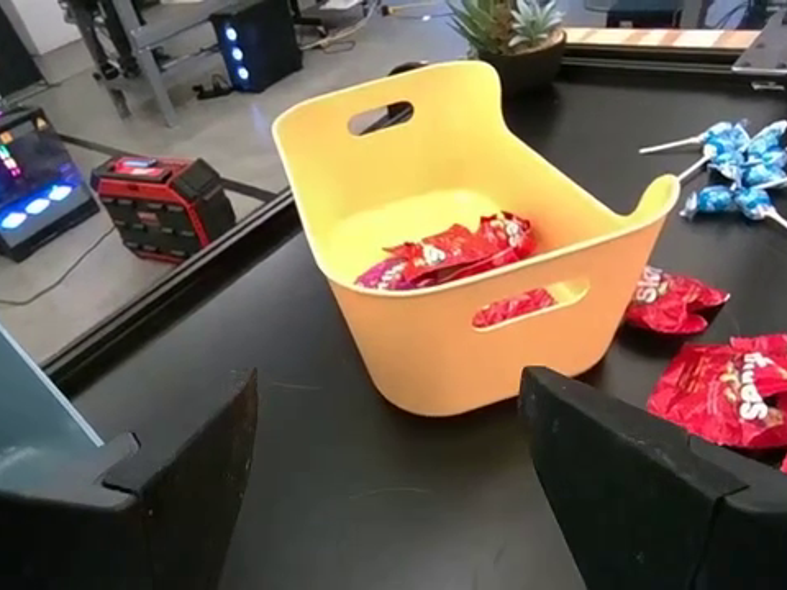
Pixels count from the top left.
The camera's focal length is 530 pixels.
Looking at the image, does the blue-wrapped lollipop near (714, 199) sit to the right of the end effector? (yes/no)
yes
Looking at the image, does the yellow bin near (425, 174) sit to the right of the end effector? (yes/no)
yes
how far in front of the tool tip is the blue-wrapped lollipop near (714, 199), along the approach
31.6 centimetres
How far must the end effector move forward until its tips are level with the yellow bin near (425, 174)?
40.0 centimetres
